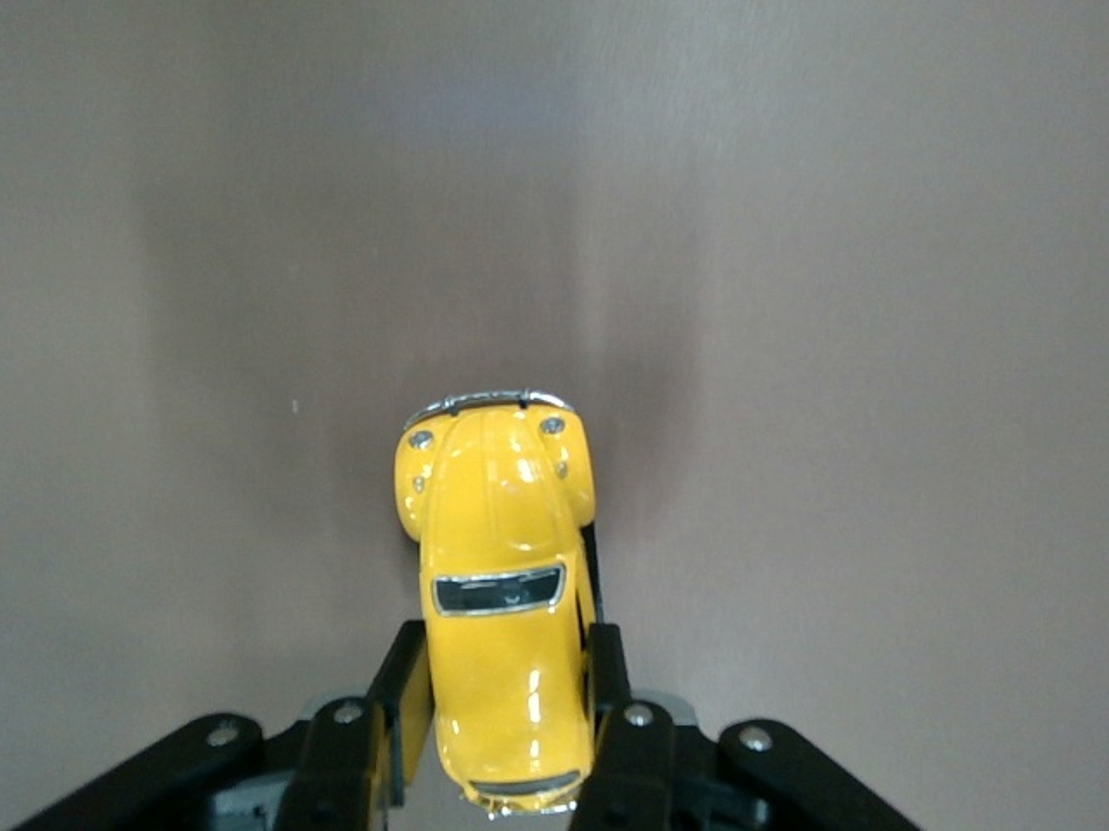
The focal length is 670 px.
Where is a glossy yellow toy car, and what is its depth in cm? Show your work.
Location: (494, 471)
Edge pixels: (423, 606), (592, 599)
Size in pixels = √((592 − 423)² + (606 − 599)²) = 169 px
Actual size ≈ 3.8 cm
Depth = focal length × actual size ÷ size in pixels = 670 × 3.8 ÷ 169 = 15.1 cm
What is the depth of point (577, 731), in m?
0.15
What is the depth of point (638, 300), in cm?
16.6
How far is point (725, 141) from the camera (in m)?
0.16
